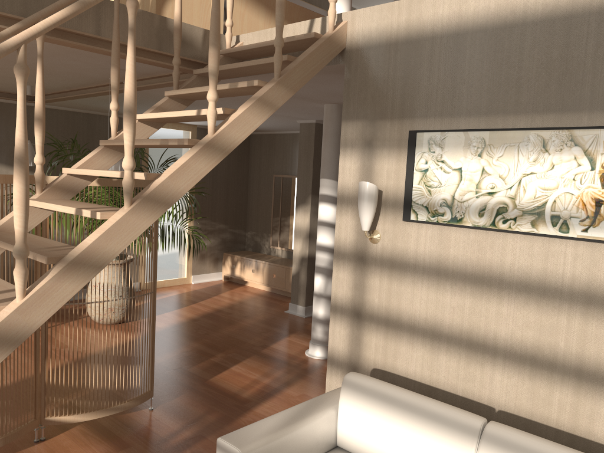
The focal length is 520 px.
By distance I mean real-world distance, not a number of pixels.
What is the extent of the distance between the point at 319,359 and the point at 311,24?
120 inches

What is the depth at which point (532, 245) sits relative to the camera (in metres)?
2.42

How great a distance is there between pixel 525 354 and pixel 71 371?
11.8 ft

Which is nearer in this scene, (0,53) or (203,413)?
(0,53)

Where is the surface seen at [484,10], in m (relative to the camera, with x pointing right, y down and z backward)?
(0.88, -1.04, -2.53)

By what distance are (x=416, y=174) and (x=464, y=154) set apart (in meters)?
0.28

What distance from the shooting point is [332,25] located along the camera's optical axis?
9.91ft

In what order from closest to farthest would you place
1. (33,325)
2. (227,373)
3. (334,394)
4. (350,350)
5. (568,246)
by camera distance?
(33,325) < (568,246) < (334,394) < (350,350) < (227,373)

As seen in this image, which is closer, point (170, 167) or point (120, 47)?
point (170, 167)

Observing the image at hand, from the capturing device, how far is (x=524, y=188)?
242cm

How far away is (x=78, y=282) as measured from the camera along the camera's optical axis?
6.71ft

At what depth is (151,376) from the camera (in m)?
3.71

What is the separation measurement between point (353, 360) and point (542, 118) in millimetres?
1697

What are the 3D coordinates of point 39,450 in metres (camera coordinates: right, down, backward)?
(-1.58, 1.34, -3.14)

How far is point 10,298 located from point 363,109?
2.03 meters

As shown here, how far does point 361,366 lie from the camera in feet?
10.2

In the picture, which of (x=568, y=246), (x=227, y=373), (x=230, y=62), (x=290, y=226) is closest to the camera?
(x=568, y=246)

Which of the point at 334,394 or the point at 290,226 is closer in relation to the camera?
the point at 334,394

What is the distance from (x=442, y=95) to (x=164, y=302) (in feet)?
16.6

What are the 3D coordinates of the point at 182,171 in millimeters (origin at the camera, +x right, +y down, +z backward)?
(-536, -245, -2349)

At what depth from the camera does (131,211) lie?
2183 millimetres

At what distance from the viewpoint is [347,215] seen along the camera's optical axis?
124 inches

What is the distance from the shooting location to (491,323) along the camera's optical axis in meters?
2.56
